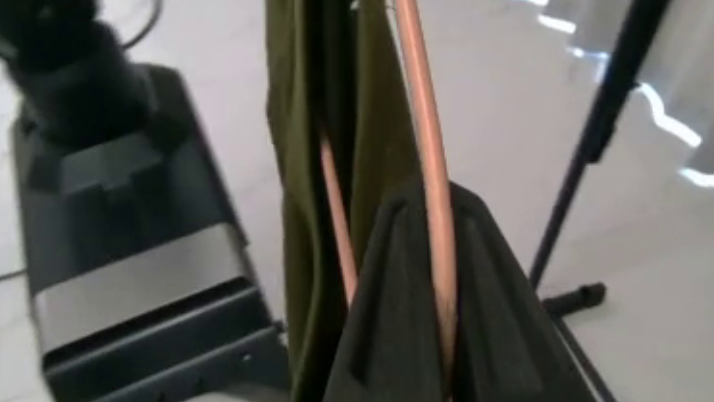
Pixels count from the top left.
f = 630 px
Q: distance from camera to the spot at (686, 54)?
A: roughly 1.54 meters
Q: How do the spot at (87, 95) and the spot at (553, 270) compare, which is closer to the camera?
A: the spot at (87, 95)
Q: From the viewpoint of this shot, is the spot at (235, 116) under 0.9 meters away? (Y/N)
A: N
